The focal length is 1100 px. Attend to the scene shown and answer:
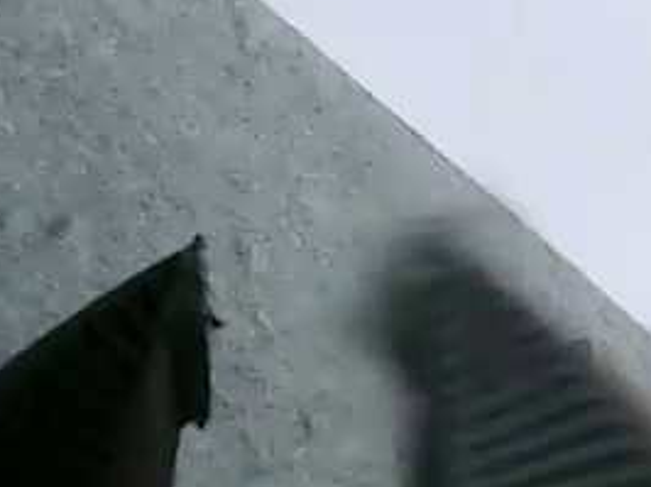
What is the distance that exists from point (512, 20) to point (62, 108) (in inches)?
9.28

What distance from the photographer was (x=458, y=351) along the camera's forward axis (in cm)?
11.0

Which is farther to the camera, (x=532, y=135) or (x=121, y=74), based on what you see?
(x=532, y=135)

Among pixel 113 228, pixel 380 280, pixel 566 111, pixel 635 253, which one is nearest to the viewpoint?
pixel 113 228

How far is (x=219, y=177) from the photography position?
0.374m

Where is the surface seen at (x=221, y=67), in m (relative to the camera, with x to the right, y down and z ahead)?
(-0.040, -0.067, 0.418)

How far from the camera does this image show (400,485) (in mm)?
359

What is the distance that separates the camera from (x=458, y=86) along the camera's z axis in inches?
20.16

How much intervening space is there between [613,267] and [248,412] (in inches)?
12.82

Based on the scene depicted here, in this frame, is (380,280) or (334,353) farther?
(380,280)

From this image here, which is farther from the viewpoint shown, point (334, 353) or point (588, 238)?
point (588, 238)

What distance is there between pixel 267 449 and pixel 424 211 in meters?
0.192

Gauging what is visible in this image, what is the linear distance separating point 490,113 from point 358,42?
0.075 metres

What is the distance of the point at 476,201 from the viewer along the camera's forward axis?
1.764 feet

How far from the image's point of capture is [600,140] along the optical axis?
53.6cm

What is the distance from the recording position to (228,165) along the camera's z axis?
385 mm

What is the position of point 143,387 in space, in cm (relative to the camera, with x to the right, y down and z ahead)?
(-1.8, 1.4, 11.0)

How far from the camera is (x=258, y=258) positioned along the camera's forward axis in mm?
366

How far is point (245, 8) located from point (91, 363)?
0.367m

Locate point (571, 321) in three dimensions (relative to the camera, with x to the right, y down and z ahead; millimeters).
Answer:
(118, 37, 548)

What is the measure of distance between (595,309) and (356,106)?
0.181 m

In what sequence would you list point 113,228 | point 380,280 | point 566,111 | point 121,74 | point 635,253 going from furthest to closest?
point 635,253 > point 566,111 > point 380,280 > point 121,74 > point 113,228

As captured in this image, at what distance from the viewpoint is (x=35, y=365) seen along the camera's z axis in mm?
111
